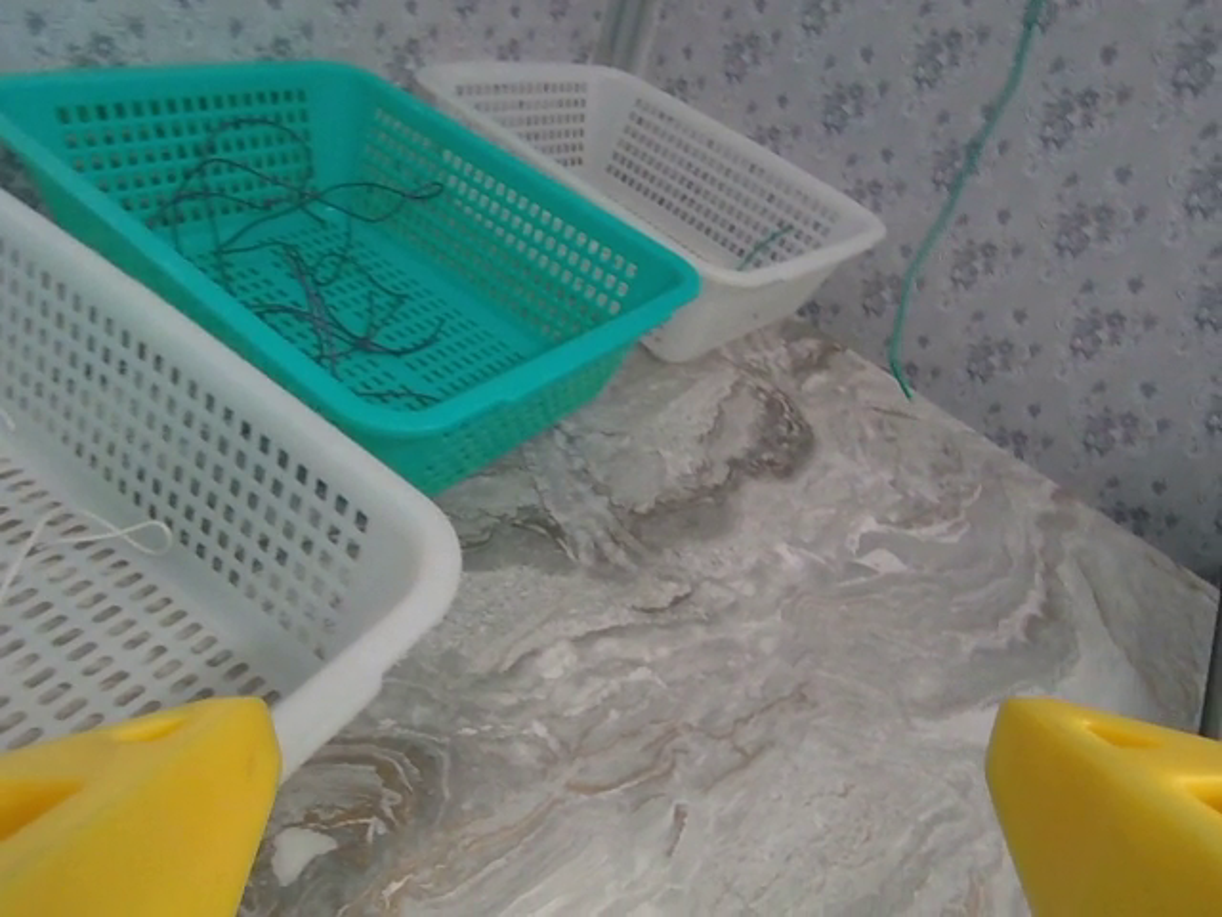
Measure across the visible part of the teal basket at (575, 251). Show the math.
True size ≈ 34.6 cm
Edges: (132, 68), (587, 400)
Size in pixels = √((587 − 132)² + (400 − 68)²) = 563 px
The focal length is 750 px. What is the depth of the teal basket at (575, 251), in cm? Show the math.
Depth = focal length × true size ÷ size in pixels = 750 × 34.6 ÷ 563 = 46.1 cm
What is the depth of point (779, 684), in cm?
38.7
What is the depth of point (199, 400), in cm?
29.5
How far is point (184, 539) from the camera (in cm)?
32.8
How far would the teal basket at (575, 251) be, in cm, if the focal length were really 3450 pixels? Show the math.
Depth = focal length × true size ÷ size in pixels = 3450 × 34.6 ÷ 563 = 212.0 cm
